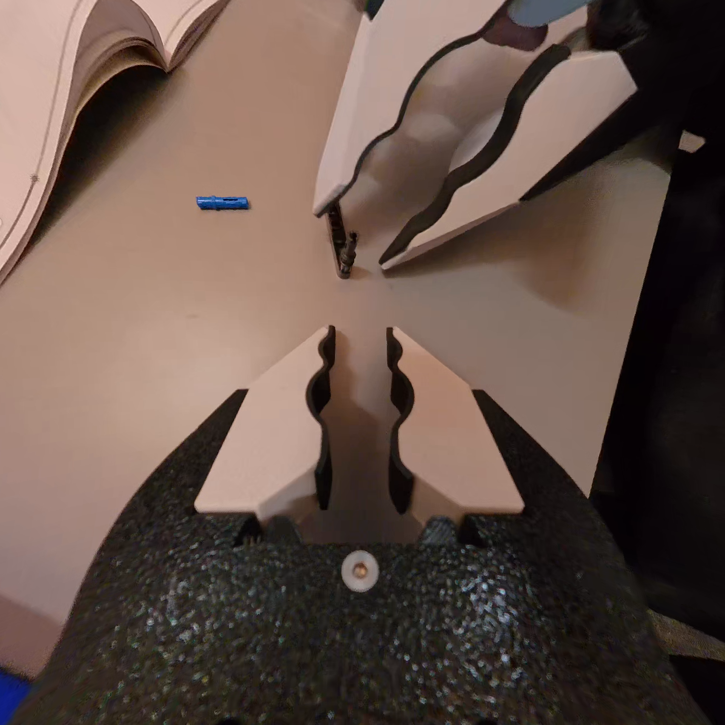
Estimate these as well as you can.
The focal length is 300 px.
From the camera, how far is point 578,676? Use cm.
4.0 centimetres

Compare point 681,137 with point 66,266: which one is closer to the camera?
Point 66,266

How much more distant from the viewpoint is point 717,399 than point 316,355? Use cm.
4.8 centimetres

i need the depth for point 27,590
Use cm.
12.7 centimetres

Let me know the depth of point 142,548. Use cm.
5.6 centimetres

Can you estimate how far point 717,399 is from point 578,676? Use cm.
20.0 centimetres

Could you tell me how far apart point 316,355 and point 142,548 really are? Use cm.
7.1 centimetres

